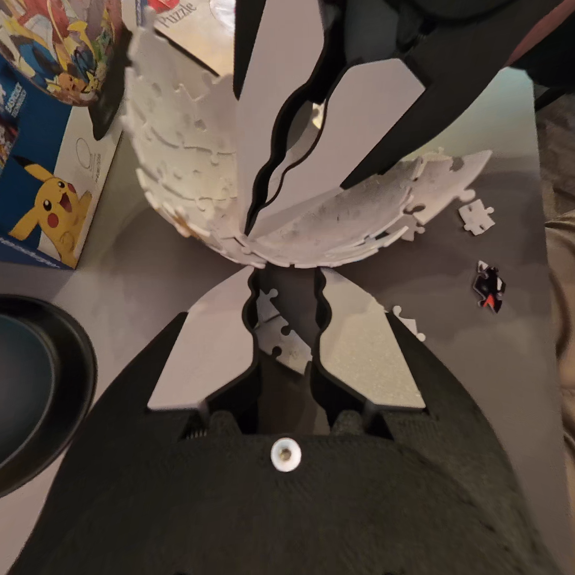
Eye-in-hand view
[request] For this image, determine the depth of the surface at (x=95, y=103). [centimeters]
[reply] 12.9 centimeters
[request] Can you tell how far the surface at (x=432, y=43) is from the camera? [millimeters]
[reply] 73 millimeters
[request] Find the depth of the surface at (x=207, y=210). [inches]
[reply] 5.3 inches
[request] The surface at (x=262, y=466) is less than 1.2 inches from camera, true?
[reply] Nope
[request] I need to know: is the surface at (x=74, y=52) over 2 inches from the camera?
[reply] Yep
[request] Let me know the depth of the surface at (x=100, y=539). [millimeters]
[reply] 39 millimeters
